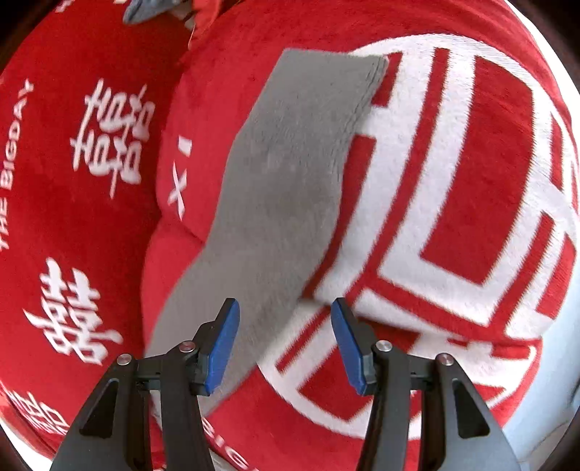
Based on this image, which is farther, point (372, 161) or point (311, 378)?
point (311, 378)

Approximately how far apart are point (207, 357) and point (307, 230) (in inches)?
3.50

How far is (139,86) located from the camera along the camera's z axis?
0.24 m

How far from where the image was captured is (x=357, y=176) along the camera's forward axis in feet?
0.36

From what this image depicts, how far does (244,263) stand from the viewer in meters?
0.16

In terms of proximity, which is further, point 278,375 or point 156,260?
point 156,260

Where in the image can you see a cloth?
[152,7]

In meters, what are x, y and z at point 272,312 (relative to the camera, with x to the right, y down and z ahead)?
(-0.008, 0.044, 0.146)

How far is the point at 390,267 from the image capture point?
0.350 feet

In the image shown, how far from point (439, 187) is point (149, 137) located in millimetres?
404

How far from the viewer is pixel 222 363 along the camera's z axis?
7.9cm

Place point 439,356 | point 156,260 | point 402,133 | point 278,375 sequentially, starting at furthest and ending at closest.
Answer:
1. point 156,260
2. point 278,375
3. point 402,133
4. point 439,356

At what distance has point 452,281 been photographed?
0.09 metres

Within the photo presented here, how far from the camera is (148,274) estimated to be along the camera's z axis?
31.9cm

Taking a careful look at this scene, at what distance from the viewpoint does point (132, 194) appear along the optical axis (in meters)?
0.32

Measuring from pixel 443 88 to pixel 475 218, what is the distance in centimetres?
6.8

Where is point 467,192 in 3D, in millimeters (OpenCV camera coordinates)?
(87, -26, 77)

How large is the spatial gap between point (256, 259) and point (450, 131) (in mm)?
144
